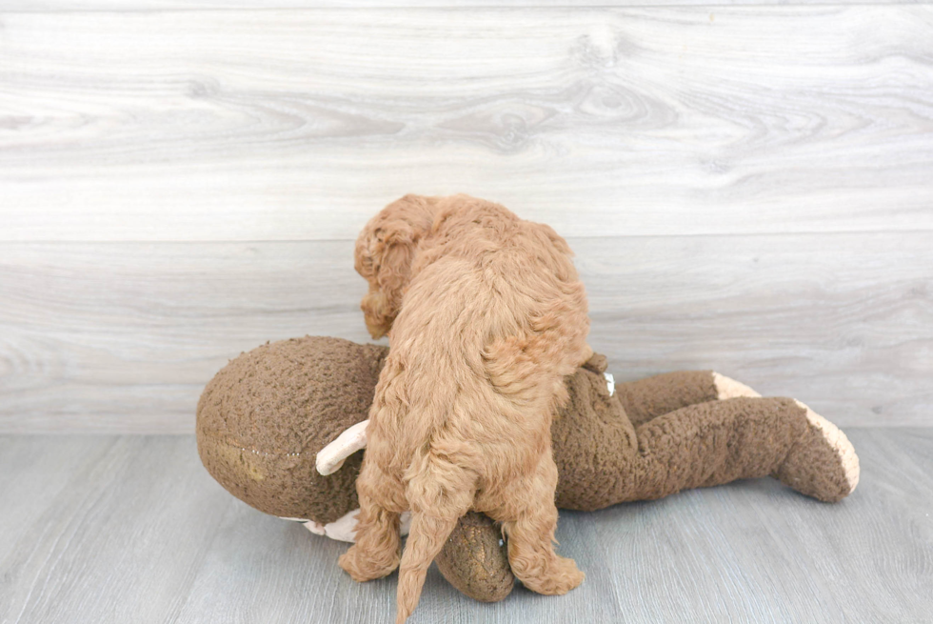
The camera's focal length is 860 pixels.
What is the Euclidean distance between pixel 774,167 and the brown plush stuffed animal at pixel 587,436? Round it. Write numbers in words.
Thirty-four centimetres.
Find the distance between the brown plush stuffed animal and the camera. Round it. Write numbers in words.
Seventy-two centimetres.
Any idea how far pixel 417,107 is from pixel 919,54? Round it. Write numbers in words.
Forty-eight centimetres.
